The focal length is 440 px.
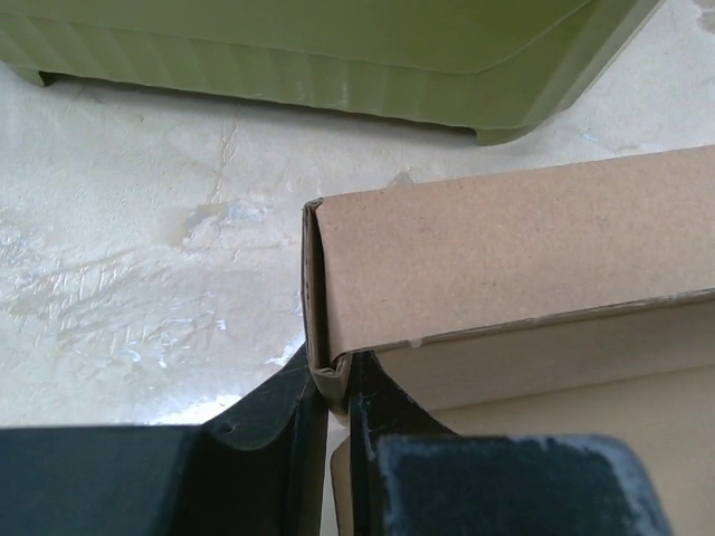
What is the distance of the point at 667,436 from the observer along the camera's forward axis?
0.623 ft

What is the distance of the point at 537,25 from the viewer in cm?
14.8

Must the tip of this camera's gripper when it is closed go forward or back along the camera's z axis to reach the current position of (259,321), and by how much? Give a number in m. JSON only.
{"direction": "forward", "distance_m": 0.053}

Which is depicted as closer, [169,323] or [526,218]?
[526,218]

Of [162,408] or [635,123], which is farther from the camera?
[635,123]

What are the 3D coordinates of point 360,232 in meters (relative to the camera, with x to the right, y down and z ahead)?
(-0.001, -0.010, 0.117)

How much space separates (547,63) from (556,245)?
9.3 centimetres

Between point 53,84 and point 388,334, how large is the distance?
0.821 feet

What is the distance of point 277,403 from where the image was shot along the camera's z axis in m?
0.087

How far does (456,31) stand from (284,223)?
11.4 centimetres

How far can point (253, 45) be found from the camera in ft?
0.571

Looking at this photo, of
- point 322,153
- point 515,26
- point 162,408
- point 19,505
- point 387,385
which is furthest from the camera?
point 322,153

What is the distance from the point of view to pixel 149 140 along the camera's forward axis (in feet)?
0.750

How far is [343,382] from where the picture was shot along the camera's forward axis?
0.350 ft

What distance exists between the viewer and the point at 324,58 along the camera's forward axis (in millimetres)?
177

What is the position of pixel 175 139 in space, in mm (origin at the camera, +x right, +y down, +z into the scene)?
(-100, -70, 230)

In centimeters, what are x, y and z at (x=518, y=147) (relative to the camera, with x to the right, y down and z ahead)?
(8.4, -6.8, 23.7)

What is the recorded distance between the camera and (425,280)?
0.110 meters

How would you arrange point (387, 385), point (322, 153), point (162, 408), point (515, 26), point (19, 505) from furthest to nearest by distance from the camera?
1. point (322, 153)
2. point (162, 408)
3. point (515, 26)
4. point (387, 385)
5. point (19, 505)

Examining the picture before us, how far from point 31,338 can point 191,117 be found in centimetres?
13.3

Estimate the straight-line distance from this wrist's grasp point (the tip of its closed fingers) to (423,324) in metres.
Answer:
0.049

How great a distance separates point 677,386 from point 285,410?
0.644ft

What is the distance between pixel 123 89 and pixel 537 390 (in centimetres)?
26.2

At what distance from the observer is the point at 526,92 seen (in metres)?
0.182

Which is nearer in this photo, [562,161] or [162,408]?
[162,408]

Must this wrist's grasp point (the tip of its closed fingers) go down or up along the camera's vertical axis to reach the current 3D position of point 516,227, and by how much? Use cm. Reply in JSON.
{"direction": "up", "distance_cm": 3.6}

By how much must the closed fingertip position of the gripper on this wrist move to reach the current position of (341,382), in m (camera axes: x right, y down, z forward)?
(0.002, 0.003, -0.042)
